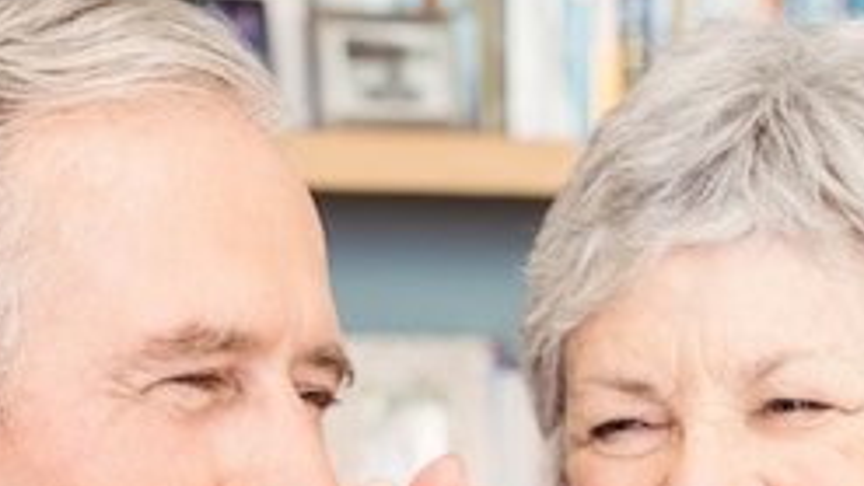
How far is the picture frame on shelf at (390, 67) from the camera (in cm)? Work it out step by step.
Edge pixels: (313, 69), (465, 69)
Actual size ≈ 17.8 cm
Size in the image = 465 - 313 = 152 px
Focal length ≈ 2450 px
Distance = focal length * actual size / size in the image = 2450 * 17.8 / 152 = 286.9 cm
